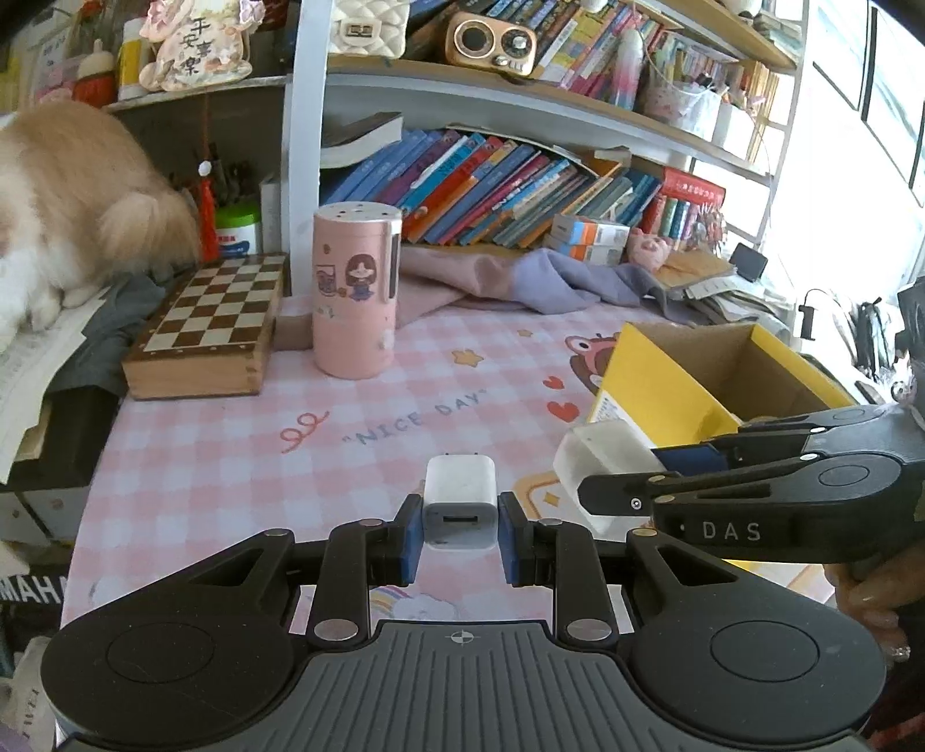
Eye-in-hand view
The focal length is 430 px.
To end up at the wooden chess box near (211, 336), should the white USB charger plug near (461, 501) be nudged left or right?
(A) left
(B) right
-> (A)
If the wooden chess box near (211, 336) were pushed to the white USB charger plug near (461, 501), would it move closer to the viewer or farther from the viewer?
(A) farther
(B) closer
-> (B)
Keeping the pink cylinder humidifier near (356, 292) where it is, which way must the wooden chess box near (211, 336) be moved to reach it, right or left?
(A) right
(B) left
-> (A)
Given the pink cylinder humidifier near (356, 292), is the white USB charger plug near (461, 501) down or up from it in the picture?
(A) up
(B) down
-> (B)
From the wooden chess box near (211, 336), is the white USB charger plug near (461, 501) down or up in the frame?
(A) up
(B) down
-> (B)
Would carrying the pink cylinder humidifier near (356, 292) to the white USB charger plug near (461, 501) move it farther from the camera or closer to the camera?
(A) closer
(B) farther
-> (A)
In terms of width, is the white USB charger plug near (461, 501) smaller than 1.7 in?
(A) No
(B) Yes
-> (B)
